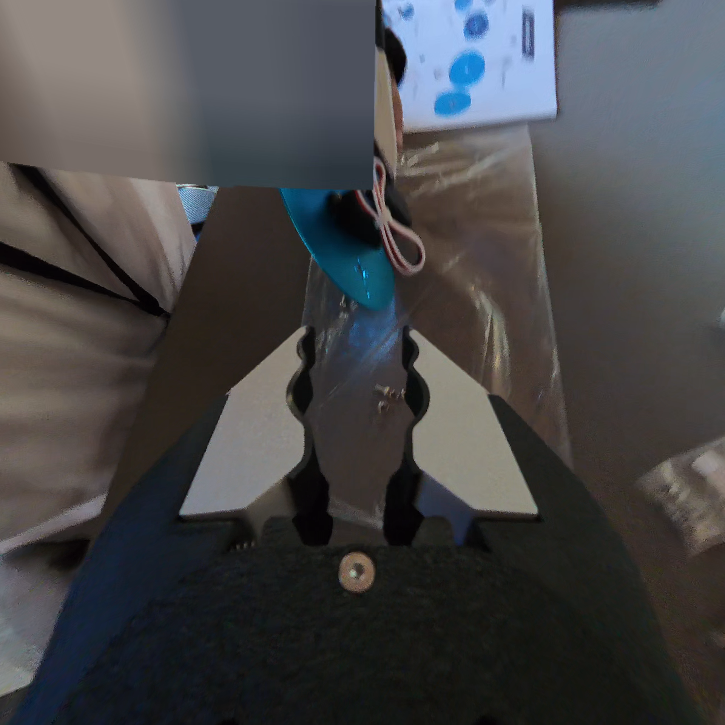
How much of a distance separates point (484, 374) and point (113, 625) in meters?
0.191

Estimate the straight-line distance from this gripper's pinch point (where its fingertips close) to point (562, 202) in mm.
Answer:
192

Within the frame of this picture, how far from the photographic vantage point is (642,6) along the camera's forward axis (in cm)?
26.7

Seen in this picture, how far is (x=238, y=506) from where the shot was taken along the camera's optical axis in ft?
0.207

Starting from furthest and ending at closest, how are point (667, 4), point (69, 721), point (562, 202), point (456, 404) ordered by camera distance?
point (667, 4) > point (562, 202) > point (456, 404) > point (69, 721)

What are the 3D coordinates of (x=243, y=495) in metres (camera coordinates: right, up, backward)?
(-0.025, -0.028, -0.065)

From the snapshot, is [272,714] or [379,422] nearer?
[272,714]

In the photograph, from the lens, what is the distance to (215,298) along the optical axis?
265 mm

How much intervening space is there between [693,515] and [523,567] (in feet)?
0.553

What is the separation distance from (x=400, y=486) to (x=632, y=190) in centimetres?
25.9

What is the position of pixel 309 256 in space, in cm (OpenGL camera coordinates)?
(-4.5, 8.9, -25.7)

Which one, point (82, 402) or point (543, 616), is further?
point (82, 402)

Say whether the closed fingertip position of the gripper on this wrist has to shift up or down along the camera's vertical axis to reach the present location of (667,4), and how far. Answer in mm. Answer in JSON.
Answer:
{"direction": "up", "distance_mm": 293}

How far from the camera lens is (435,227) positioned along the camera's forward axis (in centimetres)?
23.9

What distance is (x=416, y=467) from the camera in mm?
71

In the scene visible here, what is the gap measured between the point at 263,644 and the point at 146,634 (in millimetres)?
17

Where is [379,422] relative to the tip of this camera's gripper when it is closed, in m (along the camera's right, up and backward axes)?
(0.012, -0.054, -0.047)

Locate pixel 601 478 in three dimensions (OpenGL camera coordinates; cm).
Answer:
(12.8, -6.2, -16.3)

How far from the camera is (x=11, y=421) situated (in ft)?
0.639

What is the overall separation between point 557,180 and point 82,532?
0.596 m

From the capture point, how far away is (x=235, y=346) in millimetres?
244

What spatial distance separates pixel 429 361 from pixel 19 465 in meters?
0.276

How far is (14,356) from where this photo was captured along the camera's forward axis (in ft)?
0.645

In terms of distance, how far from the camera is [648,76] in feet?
0.793

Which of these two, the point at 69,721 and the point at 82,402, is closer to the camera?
the point at 69,721

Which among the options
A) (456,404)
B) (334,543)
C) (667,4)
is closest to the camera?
(456,404)

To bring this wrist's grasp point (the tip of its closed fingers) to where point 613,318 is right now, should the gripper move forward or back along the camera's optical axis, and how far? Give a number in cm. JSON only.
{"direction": "forward", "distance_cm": 3.6}
